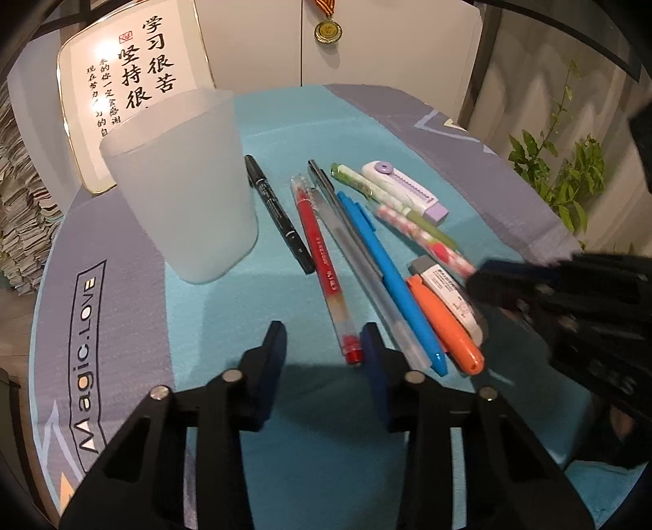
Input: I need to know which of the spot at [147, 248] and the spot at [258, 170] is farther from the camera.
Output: the spot at [258, 170]
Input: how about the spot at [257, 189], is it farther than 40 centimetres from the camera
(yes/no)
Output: no
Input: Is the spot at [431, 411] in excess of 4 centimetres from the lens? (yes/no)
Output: yes
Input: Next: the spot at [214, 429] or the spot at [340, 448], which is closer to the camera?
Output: the spot at [214, 429]
